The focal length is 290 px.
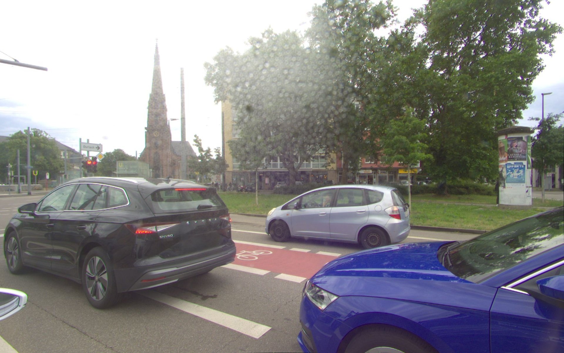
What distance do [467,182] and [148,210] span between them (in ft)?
94.6

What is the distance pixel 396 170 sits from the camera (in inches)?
2024

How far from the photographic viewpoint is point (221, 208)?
4.17 m

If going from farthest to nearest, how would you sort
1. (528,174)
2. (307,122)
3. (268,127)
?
(268,127)
(307,122)
(528,174)

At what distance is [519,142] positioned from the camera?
14.8 m

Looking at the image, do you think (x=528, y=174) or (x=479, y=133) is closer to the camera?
(x=528, y=174)

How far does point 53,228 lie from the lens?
4.22 metres

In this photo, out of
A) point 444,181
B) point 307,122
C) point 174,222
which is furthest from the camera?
point 307,122

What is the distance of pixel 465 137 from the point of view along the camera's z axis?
30.1 metres

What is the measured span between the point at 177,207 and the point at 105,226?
897mm

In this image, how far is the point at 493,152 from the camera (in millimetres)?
22683

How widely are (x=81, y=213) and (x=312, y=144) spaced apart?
24019 millimetres

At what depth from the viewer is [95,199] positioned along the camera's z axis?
4109mm

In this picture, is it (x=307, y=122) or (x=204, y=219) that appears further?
(x=307, y=122)

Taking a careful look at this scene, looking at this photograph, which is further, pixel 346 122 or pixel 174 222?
pixel 346 122

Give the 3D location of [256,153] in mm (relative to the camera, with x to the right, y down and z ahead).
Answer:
(-1682, -1792, 18837)

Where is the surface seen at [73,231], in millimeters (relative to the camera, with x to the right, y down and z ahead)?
(-2723, 617, 3768)

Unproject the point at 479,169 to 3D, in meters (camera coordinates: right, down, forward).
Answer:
(15.36, -0.90, 22.45)

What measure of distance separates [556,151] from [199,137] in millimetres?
28293

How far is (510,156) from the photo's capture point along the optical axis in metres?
15.0

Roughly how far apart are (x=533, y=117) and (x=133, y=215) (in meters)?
25.7

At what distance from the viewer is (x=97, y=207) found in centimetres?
408

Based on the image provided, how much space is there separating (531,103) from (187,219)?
29.5 meters
